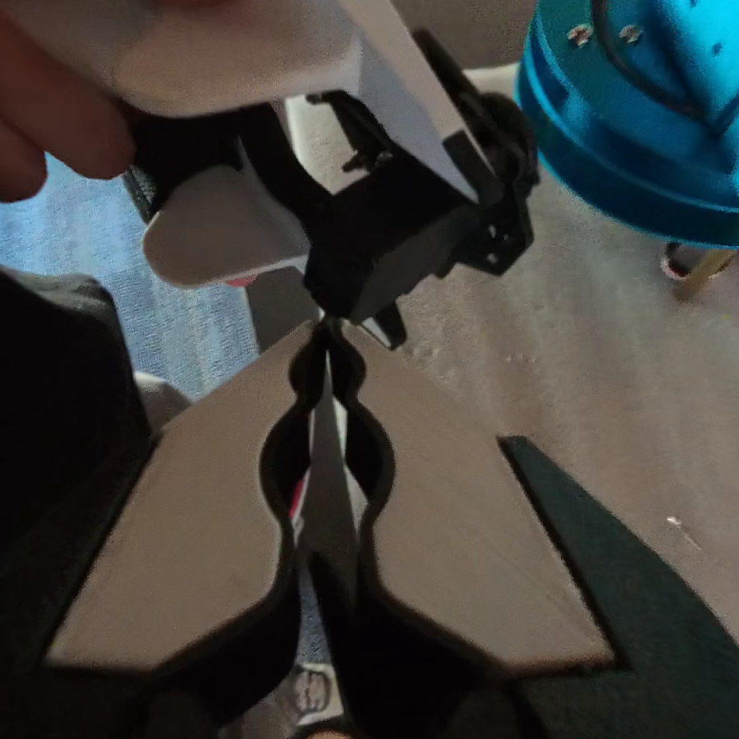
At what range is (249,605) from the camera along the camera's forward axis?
2.67 inches

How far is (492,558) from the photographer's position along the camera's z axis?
7.6 centimetres

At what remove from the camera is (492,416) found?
20.7 cm

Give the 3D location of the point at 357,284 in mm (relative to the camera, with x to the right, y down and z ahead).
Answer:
(-4, -20, 145)

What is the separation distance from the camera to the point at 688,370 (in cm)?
21.5

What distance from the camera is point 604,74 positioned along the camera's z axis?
0.178 m

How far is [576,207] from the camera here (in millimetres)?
251

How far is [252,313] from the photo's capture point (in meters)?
0.229

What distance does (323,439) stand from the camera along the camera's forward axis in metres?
0.204

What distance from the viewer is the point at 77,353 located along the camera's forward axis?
0.146 meters
